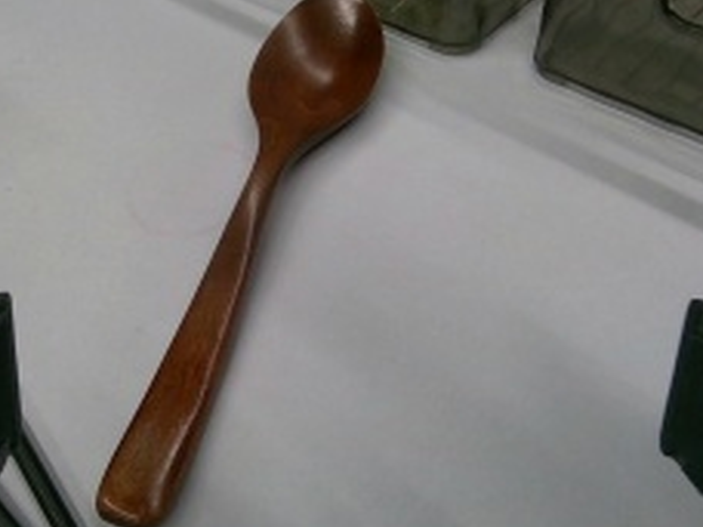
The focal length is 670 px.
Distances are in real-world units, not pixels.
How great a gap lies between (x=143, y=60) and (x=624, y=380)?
189mm

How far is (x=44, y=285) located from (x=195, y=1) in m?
0.14

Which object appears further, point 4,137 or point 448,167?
point 4,137

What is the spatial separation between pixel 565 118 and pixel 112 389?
0.15 m

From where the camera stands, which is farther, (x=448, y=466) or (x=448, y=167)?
(x=448, y=167)

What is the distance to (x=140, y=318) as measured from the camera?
168mm

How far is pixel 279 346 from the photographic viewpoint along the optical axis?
16.2 cm

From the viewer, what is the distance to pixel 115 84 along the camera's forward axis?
0.757ft

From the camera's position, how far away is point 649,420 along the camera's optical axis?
0.15m

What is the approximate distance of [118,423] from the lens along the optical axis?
15.1cm

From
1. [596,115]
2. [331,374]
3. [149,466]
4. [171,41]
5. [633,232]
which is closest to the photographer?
[149,466]

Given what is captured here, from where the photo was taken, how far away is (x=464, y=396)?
0.15 metres

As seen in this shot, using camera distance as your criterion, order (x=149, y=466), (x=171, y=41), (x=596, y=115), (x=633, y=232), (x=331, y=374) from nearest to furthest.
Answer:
1. (x=149, y=466)
2. (x=331, y=374)
3. (x=633, y=232)
4. (x=596, y=115)
5. (x=171, y=41)

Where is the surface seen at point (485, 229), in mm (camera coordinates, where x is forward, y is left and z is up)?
(182, -34, 9)

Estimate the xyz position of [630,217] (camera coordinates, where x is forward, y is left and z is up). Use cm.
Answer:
(18.2, -7.1, 1.2)

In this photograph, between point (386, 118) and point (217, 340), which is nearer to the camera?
point (217, 340)

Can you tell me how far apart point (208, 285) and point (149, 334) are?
0.02 metres

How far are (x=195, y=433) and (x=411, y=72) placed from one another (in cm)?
14.0

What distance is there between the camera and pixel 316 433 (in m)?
0.15

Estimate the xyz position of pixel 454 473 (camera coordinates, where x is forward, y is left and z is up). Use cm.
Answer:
(14.2, -2.1, -4.3)

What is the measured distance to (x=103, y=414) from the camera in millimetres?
152

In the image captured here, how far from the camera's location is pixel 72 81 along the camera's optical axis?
0.766 ft

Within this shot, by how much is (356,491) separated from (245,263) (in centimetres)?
6.2
